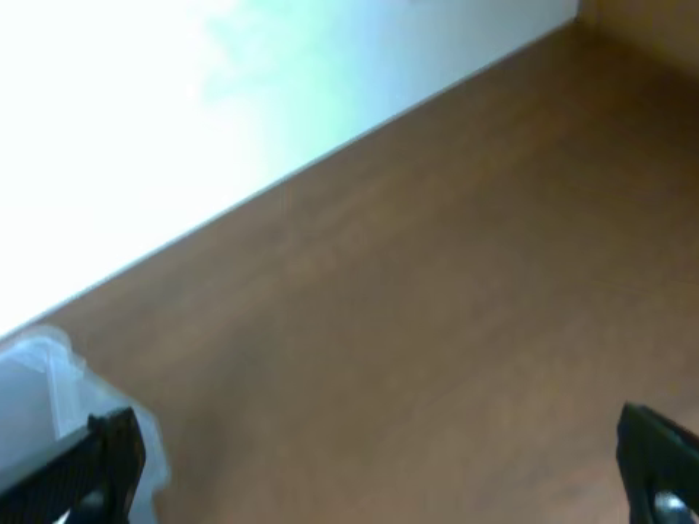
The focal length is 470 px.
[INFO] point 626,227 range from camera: 414 mm
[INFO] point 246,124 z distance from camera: 489 mm
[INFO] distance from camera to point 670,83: 491 mm
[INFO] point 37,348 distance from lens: 351 mm
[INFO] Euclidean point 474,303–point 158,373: 303 mm
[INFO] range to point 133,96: 422 mm
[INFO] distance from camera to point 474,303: 412 mm
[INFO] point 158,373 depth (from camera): 456 mm
